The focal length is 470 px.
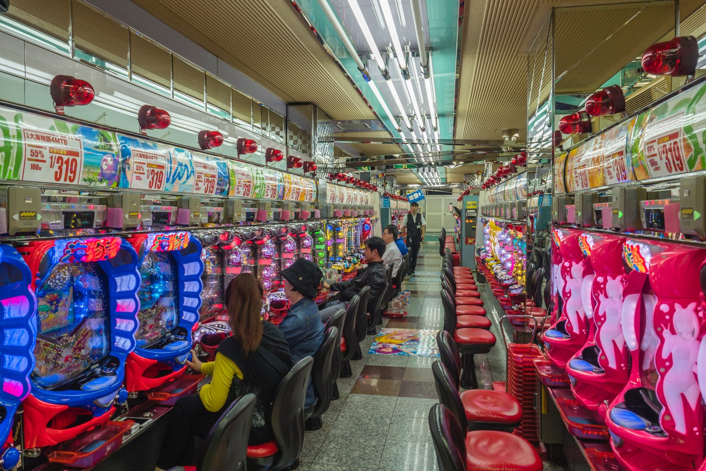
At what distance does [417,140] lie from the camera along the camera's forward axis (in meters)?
8.48

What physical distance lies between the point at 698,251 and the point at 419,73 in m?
4.40

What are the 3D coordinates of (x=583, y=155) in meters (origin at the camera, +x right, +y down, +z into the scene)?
(1.28, -0.45, 2.61)

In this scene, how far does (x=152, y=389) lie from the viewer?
2.55 metres

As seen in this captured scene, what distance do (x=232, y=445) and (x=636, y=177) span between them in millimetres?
1933

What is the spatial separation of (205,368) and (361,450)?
4.15 ft

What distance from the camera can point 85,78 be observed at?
256 centimetres

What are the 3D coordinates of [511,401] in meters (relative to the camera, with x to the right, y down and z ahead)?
(0.94, 0.98, 2.78)

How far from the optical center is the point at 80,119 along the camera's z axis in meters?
2.20

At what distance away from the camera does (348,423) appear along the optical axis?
12.1ft

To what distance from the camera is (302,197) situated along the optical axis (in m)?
5.57

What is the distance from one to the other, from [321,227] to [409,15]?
310cm

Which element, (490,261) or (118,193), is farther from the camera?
(490,261)

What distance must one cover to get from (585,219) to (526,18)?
1877mm

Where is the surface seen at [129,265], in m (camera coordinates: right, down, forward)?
(-1.12, 0.15, 2.34)

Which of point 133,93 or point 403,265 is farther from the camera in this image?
point 403,265

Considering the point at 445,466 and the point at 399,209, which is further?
the point at 399,209

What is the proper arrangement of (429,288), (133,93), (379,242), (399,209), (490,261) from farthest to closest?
(399,209) → (429,288) → (490,261) → (379,242) → (133,93)

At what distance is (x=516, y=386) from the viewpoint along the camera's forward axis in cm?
315

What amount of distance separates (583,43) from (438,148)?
250 inches

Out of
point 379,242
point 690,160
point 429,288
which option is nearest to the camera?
point 690,160

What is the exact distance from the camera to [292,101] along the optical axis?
6422mm

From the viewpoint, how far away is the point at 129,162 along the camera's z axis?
2490 millimetres
